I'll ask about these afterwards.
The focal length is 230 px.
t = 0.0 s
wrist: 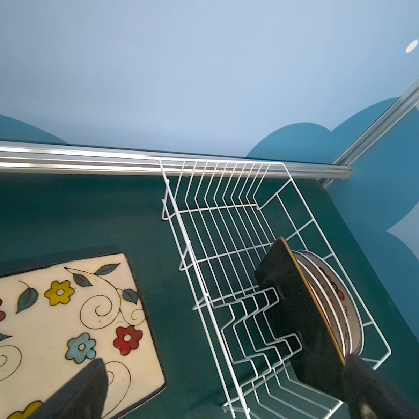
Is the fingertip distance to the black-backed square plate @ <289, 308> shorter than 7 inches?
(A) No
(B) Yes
(A)
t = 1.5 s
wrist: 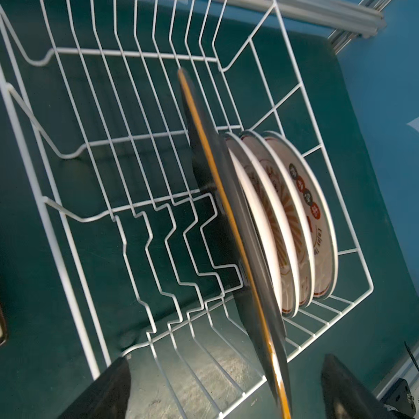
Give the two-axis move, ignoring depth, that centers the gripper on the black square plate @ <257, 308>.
Right 0.7 inches and up 0.0 inches.
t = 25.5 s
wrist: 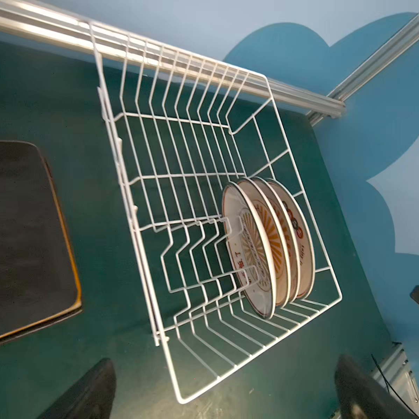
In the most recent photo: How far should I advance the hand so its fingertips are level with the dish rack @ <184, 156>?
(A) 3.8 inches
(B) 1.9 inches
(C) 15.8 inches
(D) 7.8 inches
(C)
